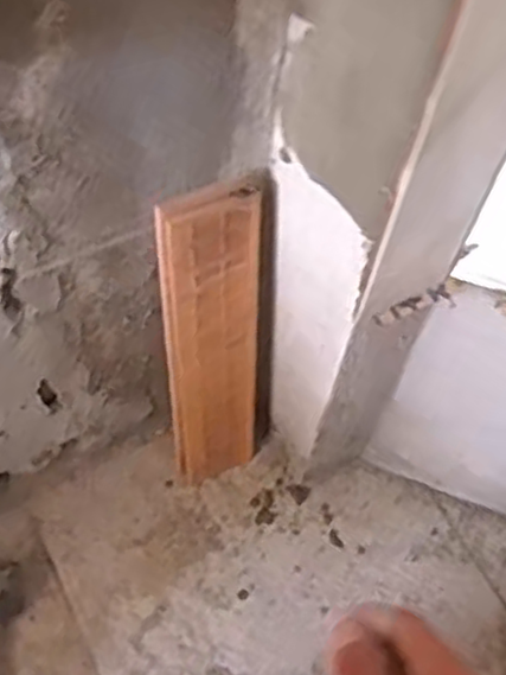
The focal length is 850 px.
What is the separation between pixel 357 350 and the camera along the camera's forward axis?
696mm

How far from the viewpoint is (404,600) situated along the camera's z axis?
0.891 metres

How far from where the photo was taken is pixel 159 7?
0.478 m

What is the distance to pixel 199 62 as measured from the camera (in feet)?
1.719

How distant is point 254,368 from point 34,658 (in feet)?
1.149

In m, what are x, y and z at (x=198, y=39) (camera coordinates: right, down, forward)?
(-0.033, -0.180, 0.510)

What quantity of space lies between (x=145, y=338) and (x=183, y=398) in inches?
2.79

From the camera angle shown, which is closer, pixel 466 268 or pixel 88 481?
pixel 466 268

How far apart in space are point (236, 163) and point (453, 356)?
0.266m

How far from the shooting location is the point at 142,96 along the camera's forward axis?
524 millimetres

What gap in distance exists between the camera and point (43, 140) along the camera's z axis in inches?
20.12

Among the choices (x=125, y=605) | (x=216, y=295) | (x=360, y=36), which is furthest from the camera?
(x=125, y=605)

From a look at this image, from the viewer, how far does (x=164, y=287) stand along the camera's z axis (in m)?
0.682

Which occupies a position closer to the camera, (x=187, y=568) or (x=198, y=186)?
(x=198, y=186)

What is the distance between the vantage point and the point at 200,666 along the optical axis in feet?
2.749

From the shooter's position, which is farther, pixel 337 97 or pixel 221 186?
pixel 221 186

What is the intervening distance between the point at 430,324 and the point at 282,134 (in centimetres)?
21.4

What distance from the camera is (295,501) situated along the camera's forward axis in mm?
933

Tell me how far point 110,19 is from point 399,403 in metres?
0.487

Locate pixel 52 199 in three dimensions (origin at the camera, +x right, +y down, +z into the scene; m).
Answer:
(-0.134, -0.092, 0.559)

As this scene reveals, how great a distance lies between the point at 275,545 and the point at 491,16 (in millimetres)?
636

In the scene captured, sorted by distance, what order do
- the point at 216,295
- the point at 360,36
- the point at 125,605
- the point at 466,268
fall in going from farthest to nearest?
the point at 125,605
the point at 216,295
the point at 466,268
the point at 360,36

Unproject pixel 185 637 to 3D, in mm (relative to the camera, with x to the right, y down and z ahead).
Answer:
(-68, 298, 845)
